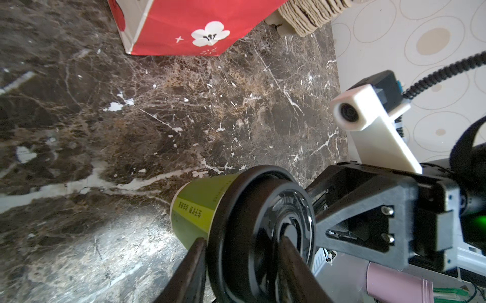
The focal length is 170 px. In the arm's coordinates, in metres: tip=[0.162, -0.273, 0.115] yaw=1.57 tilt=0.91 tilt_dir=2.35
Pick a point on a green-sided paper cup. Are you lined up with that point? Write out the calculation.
Green-sided paper cup: pixel (196, 199)
Going straight down, the gripper lands at: (241, 247)
Error right in the image ≈ -0.003 m
Error up in the image ≈ 0.020 m
Image right, in the arm's axes = (cos(yaw), sin(yaw)) = (cos(1.57), sin(1.57)) = (0.001, 1.000)
Image up, in the arm's axes = (-sin(yaw), cos(yaw)) = (-1.000, 0.001)
Move = error right × image right + error up × image up = -0.003 × (0.001, 1.000) + 0.020 × (-1.000, 0.001) = (-0.020, -0.003) m
Goal = tip + move = (0.162, -0.273) + (-0.020, -0.003) = (0.142, -0.276) m
Distance to move = √((-0.020)² + (-0.003)²) = 0.02022 m
Lined up (within 0.02 m)? 0.02022 ≥ 0.02, so no
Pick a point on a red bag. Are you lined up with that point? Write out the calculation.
Red bag: pixel (195, 27)
Going straight down, the gripper lands at: (241, 247)
Error right in the image ≈ -0.010 m
Error up in the image ≈ 0.148 m
Image right, in the arm's axes = (cos(yaw), sin(yaw)) = (cos(1.57), sin(1.57)) = (0.001, 1.000)
Image up, in the arm's axes = (-sin(yaw), cos(yaw)) = (-1.000, 0.001)
Move = error right × image right + error up × image up = -0.010 × (0.001, 1.000) + 0.148 × (-1.000, 0.001) = (-0.148, -0.010) m
Goal = tip + move = (0.162, -0.273) + (-0.148, -0.010) = (0.014, -0.283) m
Distance to move = √((-0.148)² + (-0.010)²) = 0.148 m
Lined up (within 0.02 m)? 0.148 ≥ 0.02, so no
